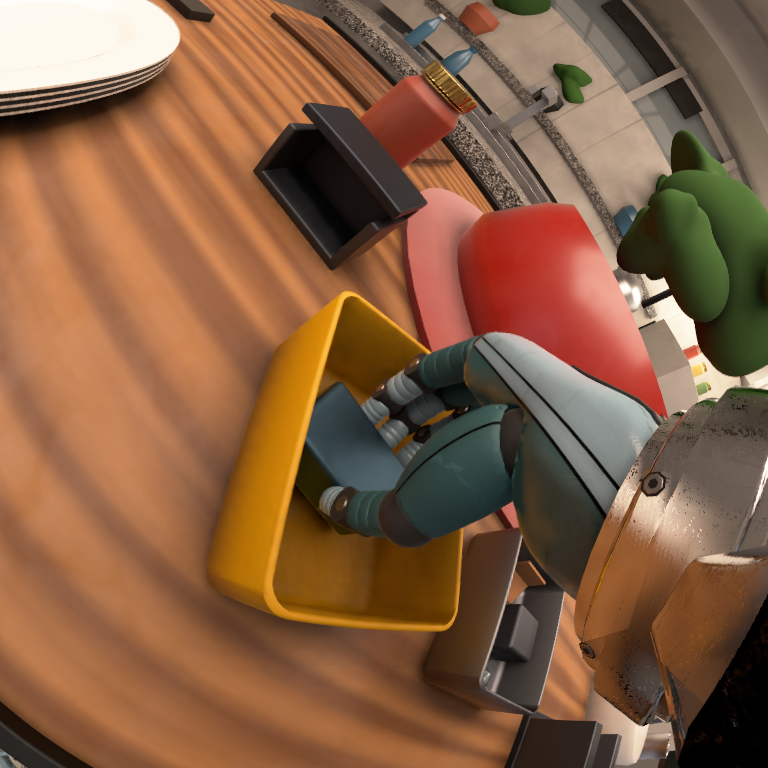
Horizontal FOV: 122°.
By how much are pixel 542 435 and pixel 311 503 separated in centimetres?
13.0

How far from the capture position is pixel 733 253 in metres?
0.234

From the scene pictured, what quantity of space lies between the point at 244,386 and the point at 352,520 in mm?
92

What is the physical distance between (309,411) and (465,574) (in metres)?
0.178

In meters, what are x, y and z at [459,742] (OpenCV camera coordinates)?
(0.054, 0.256, 0.163)

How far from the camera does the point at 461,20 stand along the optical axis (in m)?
1.354

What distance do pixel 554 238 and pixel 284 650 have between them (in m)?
0.390

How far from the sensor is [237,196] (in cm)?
20.3

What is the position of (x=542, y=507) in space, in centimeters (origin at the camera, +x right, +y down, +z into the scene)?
(3.0, 2.4, 6.2)

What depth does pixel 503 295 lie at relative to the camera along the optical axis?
318 mm

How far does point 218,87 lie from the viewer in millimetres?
224

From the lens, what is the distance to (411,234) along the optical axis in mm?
335

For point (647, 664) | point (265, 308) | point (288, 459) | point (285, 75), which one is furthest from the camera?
point (285, 75)

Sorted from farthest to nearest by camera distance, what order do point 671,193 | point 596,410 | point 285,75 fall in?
point 285,75, point 671,193, point 596,410

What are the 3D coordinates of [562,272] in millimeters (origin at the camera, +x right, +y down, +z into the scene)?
(166, -104, 298)

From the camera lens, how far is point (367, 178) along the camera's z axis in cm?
19.4

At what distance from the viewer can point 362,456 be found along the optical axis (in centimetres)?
15.2

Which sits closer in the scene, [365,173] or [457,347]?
[457,347]

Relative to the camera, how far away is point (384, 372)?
0.197 metres

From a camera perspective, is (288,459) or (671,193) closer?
(288,459)

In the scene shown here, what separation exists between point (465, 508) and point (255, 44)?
547 millimetres

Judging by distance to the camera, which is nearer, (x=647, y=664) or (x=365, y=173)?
(x=647, y=664)

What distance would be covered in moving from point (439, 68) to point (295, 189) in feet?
0.556
